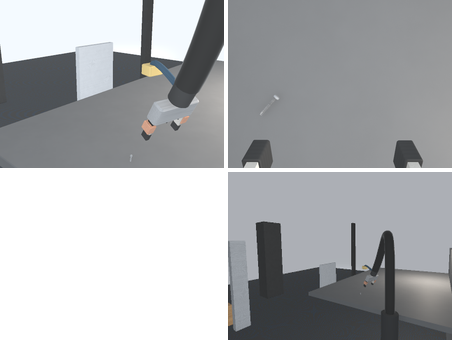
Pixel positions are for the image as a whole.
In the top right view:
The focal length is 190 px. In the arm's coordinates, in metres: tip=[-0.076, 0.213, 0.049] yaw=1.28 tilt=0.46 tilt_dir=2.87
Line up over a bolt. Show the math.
Bolt: pixel (269, 104)
Spot straight below the gripper: (334, 131)
Error right in the picture ≈ -0.062 m
Error up in the picture ≈ 0.025 m
Picture right, in the arm's axes = (cos(yaw), sin(yaw)) = (cos(1.28), sin(1.28)) = (0.287, 0.958)
Picture up, in the arm's axes = (-sin(yaw), cos(yaw)) = (-0.958, 0.287)
Move = error right × picture right + error up × picture up = -0.062 × (0.287, 0.958) + 0.025 × (-0.958, 0.287) = (-0.042, -0.052) m
Target = tip + move = (-0.076, 0.213) + (-0.042, -0.052) = (-0.118, 0.161) m
Length of the move = √((-0.042)² + (-0.052)²) = 0.067 m
Already lined up (within 0.02 m)? 0.067 ≥ 0.02, so no
